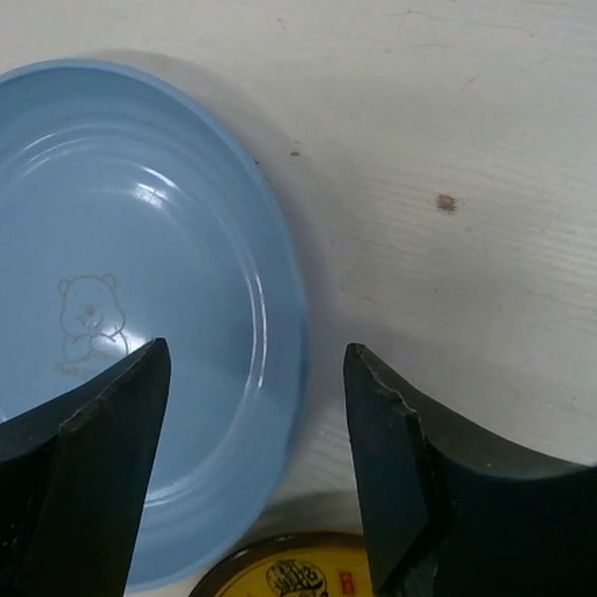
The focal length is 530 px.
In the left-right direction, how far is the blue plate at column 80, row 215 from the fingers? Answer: 7.5cm left.
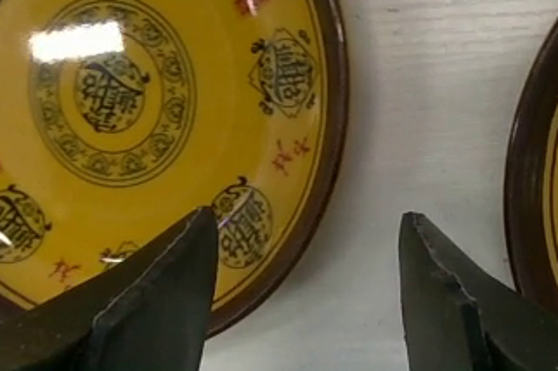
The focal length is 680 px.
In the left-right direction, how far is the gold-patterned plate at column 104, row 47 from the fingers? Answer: 5.9cm left.
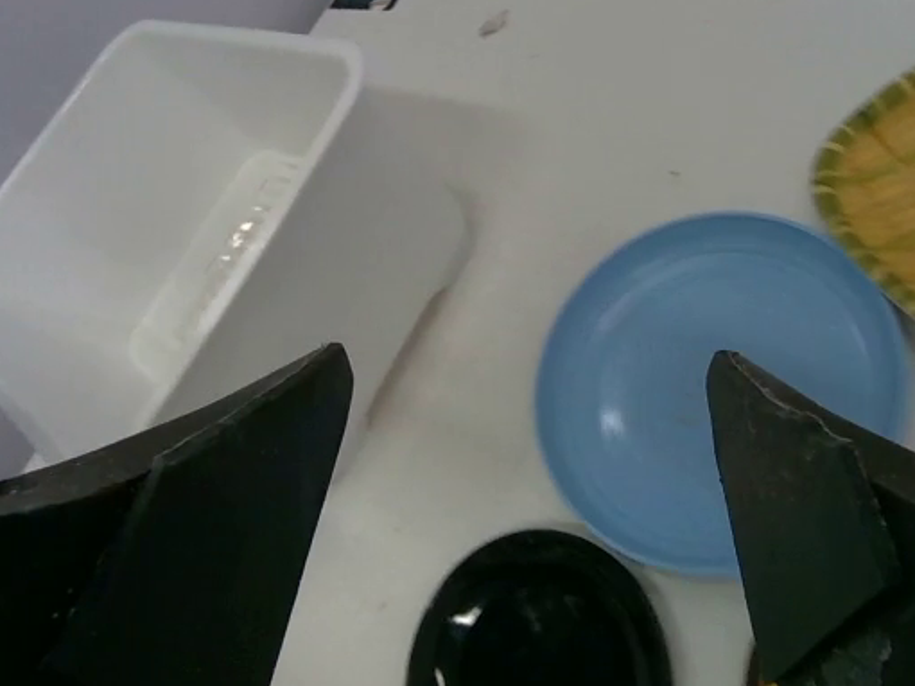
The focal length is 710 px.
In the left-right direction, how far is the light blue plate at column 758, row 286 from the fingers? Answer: 12.0cm right.
